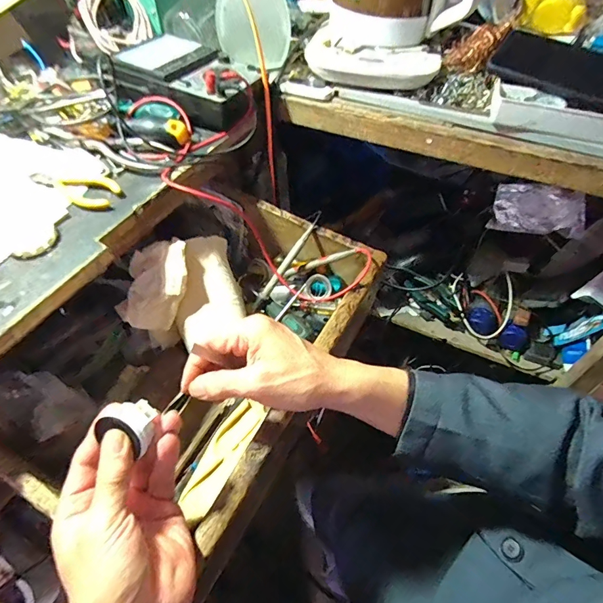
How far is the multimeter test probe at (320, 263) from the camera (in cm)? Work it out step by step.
Edge pixels: (285, 271), (357, 253)
True span parallel to the image plane ≈ 9.4 cm
Span in pixels = √((357 - 285)² + (271 - 253)²) = 74 px
Focal length ≈ 400 px
Depth = focal length · true span / span in pixels = 400 · 9.4 / 74 = 50.8 cm
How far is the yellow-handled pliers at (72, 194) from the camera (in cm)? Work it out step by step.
Edge pixels: (35, 182), (118, 183)
True span parallel to the image plane ≈ 8.3 cm
Span in pixels = √((118 - 35)² + (183 - 182)²) = 83 px
Depth = focal length · true span / span in pixels = 400 · 8.3 / 83 = 40.0 cm
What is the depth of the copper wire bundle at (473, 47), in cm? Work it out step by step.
Edge pixels: (446, 70), (511, 23)
True span parallel to the image plane ≈ 9.9 cm
Span in pixels = √((511 - 446)² + (70 - 23)²) = 80 px
Depth = focal length · true span / span in pixels = 400 · 9.9 / 80 = 49.5 cm
